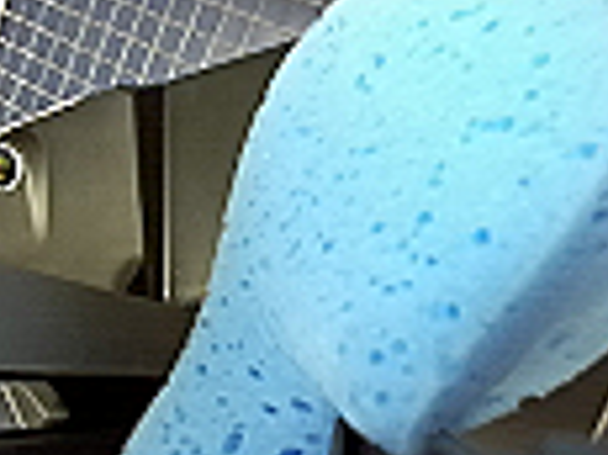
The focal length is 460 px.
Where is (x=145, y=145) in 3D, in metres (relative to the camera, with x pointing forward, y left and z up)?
(0.480, 0.166, 0.086)

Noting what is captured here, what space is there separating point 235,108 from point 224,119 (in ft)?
0.051

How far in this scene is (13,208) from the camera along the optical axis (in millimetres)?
512

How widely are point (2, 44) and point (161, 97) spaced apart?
61.8cm

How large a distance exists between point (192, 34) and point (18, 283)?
646mm

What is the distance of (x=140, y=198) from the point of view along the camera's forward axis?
0.462 meters

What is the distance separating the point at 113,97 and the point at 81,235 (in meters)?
0.149

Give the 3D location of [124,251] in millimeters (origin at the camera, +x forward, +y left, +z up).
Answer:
(456, 179, -24)

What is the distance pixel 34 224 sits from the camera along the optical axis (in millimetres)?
502

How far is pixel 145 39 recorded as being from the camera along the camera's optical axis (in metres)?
0.793

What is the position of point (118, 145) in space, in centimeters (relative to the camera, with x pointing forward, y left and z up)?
(47.6, 19.3, 8.5)

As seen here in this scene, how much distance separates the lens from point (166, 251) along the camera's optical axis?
1.545 ft

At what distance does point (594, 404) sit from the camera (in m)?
0.295

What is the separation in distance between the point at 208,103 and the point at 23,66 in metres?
0.609

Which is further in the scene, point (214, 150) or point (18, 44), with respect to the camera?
point (18, 44)

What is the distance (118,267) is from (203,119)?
17.8cm

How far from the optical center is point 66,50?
845 mm

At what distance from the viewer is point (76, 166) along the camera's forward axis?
0.492 metres

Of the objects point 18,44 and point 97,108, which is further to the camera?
point 18,44

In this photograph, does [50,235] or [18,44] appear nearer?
[50,235]

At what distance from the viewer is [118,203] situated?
0.467m
